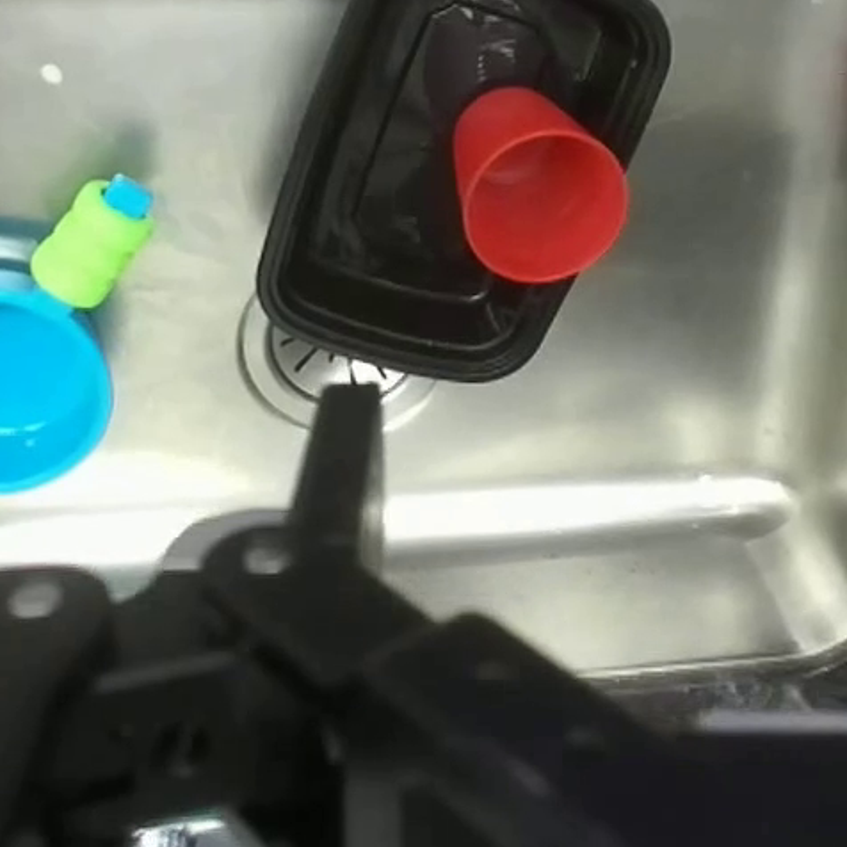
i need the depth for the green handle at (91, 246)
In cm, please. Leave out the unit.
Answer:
62.7
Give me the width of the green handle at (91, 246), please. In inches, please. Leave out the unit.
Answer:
1.6
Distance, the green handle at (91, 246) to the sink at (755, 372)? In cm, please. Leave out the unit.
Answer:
37.5
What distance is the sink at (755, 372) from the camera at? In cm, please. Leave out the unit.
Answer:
75.9
